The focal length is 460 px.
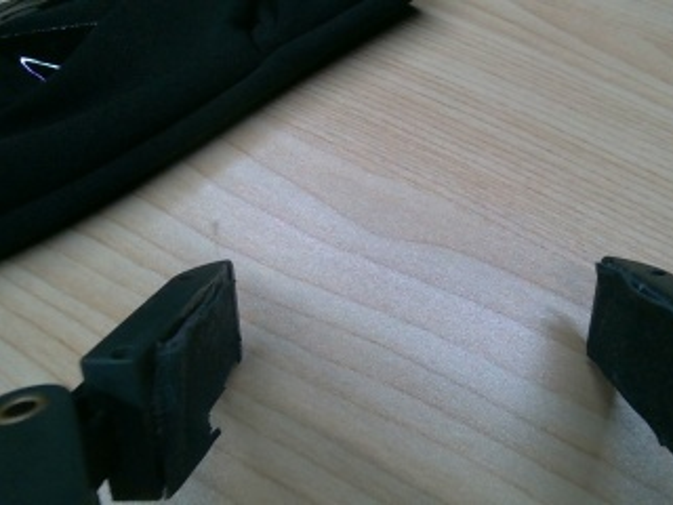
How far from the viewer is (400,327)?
106mm

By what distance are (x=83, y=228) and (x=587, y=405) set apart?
5.14 inches

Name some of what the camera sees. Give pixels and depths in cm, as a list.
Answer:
- black glove (89, 104): 13.0 cm

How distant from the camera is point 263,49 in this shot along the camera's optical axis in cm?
13.9

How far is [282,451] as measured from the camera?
95 millimetres

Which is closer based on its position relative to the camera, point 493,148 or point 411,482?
point 411,482

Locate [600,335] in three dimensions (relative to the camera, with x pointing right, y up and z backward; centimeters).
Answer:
(5.1, -1.6, -8.4)

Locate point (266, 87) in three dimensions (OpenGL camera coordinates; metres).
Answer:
(-0.021, 0.049, -0.139)

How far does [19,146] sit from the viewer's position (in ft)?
0.396

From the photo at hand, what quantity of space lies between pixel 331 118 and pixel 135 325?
93 mm

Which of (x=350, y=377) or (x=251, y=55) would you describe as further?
(x=251, y=55)

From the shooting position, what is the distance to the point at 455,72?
147 mm

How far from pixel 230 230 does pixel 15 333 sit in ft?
0.175

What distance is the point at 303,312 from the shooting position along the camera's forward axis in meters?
0.110

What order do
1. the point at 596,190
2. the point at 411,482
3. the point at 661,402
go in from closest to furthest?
the point at 661,402 < the point at 411,482 < the point at 596,190

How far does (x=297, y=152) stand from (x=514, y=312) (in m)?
0.074

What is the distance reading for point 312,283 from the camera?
4.47 inches

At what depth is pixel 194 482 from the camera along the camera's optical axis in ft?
0.305
